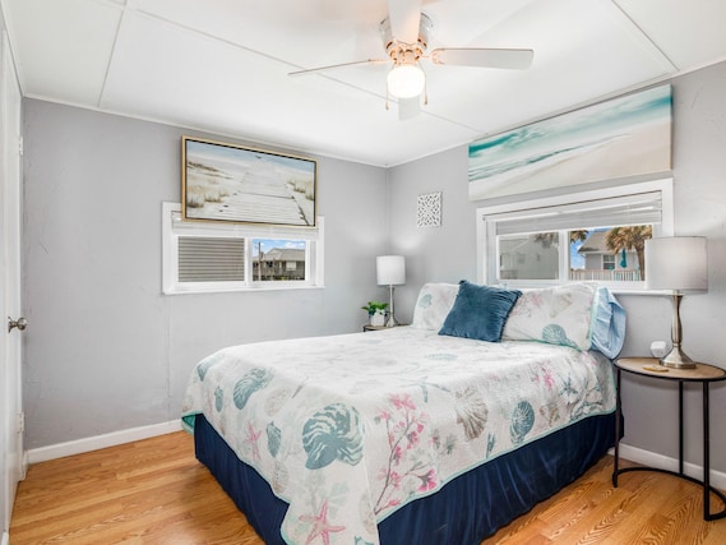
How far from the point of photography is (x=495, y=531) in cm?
186

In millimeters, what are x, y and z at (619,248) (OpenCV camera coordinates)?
(1740, -165, 2769)

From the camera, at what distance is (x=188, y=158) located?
321cm

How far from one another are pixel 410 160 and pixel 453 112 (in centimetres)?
123

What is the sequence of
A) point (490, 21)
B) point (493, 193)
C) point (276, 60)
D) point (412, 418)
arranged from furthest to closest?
point (493, 193) > point (276, 60) > point (490, 21) > point (412, 418)

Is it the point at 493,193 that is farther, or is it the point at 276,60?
the point at 493,193

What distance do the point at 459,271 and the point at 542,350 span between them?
54.9 inches

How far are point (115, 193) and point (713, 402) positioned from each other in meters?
4.02

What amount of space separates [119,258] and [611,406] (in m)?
3.47

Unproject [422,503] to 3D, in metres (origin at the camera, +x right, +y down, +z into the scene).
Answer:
(0.23, 0.87, 1.55)

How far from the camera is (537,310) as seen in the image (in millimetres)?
2671

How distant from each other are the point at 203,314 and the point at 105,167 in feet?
4.19

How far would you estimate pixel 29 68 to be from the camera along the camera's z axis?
2.32 metres

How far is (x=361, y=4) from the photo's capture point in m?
1.75

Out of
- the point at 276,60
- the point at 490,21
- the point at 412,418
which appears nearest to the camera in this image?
the point at 412,418

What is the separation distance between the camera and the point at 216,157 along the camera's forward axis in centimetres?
333

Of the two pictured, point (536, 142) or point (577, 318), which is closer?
point (577, 318)

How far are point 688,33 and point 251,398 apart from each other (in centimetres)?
274

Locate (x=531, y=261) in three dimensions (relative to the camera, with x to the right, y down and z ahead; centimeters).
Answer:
(136, -9, 331)

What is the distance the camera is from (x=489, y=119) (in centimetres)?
309

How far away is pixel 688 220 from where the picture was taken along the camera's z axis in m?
2.37

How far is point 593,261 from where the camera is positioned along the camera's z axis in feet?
9.54

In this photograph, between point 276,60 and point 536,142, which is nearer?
point 276,60
